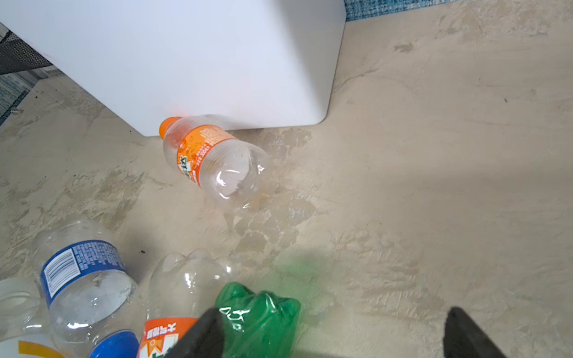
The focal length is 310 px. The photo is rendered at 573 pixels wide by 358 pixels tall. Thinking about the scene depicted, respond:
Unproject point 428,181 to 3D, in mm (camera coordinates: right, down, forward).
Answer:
(125, 2, 255)

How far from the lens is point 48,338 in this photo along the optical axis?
297 millimetres

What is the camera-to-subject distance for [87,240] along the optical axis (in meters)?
0.338

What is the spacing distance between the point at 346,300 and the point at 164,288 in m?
0.134

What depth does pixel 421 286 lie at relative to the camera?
0.727 ft

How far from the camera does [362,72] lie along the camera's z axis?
35.0cm

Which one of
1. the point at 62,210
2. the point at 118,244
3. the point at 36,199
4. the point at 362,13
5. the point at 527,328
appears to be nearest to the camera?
the point at 527,328

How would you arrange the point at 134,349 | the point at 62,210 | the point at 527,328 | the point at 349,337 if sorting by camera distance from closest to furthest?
the point at 527,328 < the point at 349,337 < the point at 134,349 < the point at 62,210

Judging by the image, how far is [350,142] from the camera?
30.9 centimetres

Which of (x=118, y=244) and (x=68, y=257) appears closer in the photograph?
(x=68, y=257)

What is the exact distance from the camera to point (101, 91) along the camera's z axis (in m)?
0.377

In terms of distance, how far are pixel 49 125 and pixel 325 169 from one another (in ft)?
1.685

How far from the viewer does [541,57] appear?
0.860 feet

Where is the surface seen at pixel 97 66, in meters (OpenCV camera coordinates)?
(-0.185, -0.107, 0.339)

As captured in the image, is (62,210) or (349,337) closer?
(349,337)

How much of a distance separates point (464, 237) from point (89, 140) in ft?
1.693

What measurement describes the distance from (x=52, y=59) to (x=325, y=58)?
0.275 metres

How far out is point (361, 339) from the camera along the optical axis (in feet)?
0.735

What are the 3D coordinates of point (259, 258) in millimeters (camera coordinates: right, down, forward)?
(-21, 65, 291)

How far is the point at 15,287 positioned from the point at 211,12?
31.6 centimetres

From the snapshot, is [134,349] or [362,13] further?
[362,13]

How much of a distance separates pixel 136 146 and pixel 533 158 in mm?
458

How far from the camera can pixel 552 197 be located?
20.7cm
